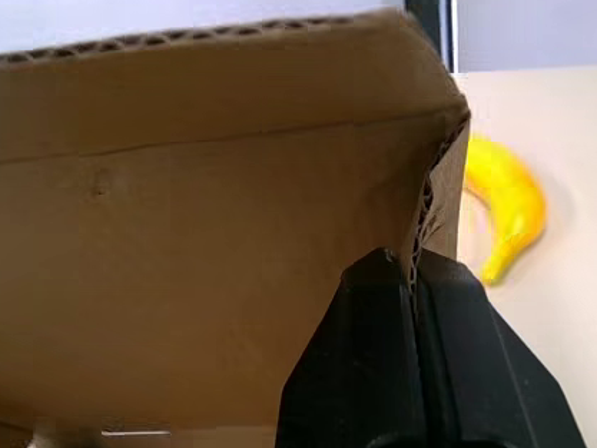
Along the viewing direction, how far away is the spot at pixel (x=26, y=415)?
Its depth is about 24.0cm.

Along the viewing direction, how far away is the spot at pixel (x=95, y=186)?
Its depth is about 10.3cm.

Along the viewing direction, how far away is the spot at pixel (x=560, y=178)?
Its depth is about 38.1cm.

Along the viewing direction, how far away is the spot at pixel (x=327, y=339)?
Its depth is about 7.1cm.

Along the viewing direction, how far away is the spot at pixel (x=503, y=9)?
Its depth is about 68.1cm.

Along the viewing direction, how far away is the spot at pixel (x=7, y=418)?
Its depth is about 24.1cm.

